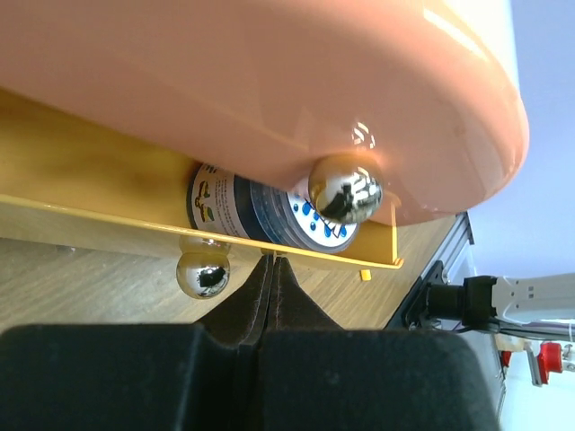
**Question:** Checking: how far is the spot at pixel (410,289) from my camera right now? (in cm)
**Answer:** Around 61.4 cm

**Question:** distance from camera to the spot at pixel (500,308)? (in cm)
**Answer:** Around 52.2 cm

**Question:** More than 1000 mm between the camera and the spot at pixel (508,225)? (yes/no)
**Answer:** No

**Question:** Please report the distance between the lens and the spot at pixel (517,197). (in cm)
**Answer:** Around 76.7 cm

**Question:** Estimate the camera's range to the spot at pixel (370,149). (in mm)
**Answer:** Around 95 mm

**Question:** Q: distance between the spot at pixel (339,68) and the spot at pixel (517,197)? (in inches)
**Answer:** Around 33.8 in

